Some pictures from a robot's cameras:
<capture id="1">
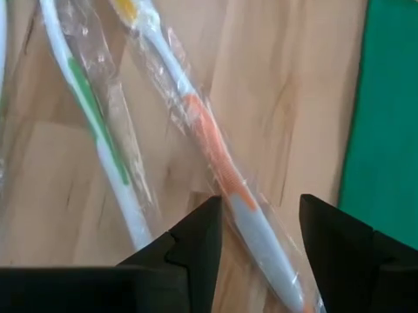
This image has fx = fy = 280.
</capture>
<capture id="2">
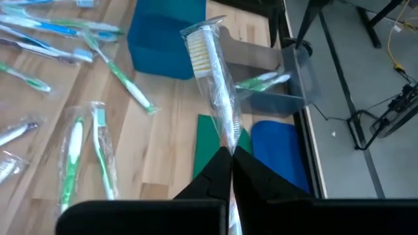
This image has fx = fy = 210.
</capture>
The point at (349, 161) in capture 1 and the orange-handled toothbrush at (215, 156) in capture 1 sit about 2.6 inches from each other.
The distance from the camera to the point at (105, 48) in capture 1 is 5.4 inches.
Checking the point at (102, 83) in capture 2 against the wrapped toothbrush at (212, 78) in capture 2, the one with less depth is the wrapped toothbrush at (212, 78) in capture 2.
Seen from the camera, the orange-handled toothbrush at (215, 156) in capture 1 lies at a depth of 5.2 inches.
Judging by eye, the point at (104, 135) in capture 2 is 12.3 inches from the camera.
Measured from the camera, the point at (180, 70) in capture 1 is 5.4 inches away.
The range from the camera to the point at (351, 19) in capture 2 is 107.1 inches.
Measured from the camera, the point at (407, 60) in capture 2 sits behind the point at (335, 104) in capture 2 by 31.0 inches.
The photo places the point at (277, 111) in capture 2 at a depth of 16.0 inches.
